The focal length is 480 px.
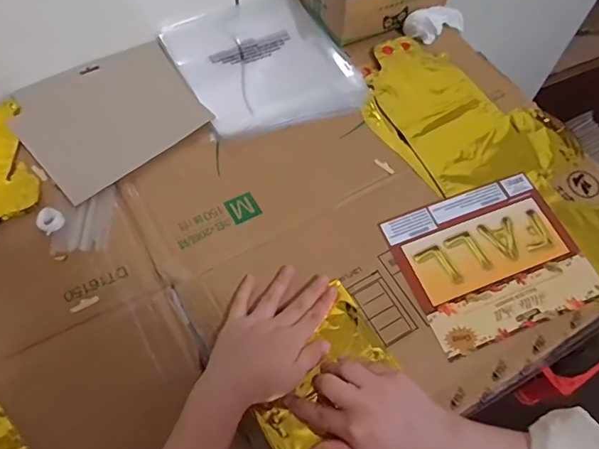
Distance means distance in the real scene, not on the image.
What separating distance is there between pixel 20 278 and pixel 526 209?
558 mm

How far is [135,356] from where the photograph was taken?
18.03 inches

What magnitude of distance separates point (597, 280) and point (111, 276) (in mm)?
520

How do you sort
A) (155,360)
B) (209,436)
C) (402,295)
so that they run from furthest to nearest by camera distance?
(402,295)
(155,360)
(209,436)

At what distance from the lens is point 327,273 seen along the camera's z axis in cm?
51.8

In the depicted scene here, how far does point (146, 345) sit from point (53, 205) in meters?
0.195

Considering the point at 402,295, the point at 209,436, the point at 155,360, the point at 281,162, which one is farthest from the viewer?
the point at 281,162

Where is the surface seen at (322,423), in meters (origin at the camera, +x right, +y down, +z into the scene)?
(0.021, 0.174, 0.417)

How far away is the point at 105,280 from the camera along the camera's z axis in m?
0.496

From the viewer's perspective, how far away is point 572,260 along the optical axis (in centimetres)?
52.4

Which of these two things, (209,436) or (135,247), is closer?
(209,436)

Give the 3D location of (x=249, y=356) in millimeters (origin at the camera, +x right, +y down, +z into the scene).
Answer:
(-44, 117, 422)

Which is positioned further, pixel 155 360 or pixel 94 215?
pixel 94 215

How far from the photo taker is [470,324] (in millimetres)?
488

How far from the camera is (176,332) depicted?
1.545 feet

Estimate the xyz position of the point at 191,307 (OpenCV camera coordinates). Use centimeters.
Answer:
(-11.0, 8.4, 48.6)

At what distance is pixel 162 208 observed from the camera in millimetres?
540

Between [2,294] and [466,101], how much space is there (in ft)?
1.927

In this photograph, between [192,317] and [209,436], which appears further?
[192,317]

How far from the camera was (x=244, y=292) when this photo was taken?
1.586 ft

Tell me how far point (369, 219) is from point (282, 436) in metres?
0.248

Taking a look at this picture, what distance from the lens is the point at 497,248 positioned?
529 mm

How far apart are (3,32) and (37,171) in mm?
192
